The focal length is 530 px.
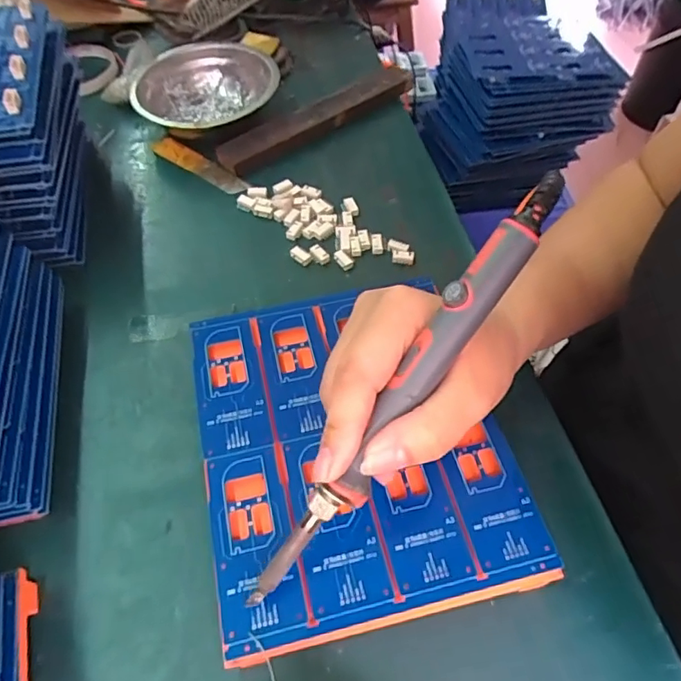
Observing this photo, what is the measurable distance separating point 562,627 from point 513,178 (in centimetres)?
71.3

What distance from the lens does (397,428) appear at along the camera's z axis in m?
0.21

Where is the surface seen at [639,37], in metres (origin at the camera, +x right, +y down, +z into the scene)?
(1.271, -1.288, 2.263)

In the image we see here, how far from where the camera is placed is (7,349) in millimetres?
296

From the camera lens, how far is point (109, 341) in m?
0.36

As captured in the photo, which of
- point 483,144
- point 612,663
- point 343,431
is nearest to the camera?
point 343,431

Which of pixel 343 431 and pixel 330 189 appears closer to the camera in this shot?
pixel 343 431

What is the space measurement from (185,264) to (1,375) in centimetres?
14.9

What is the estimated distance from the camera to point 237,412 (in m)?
0.30

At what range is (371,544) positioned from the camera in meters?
0.26

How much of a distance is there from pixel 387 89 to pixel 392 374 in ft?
1.24

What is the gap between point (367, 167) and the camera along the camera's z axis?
454mm

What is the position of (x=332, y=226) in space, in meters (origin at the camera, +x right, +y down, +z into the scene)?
(-0.006, -0.088, 0.414)

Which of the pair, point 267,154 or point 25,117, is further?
point 267,154

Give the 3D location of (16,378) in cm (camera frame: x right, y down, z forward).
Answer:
(-18.0, 2.1, 29.6)

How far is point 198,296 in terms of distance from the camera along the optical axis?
1.244 feet

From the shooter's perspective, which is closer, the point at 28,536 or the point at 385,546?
the point at 385,546

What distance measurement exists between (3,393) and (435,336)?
0.23 meters

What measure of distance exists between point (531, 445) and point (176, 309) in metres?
0.25

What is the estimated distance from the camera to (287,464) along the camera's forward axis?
0.925 ft

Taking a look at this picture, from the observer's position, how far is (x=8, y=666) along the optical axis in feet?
0.77

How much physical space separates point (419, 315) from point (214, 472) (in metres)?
0.14

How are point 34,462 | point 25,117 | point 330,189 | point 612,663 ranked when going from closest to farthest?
point 612,663, point 34,462, point 25,117, point 330,189
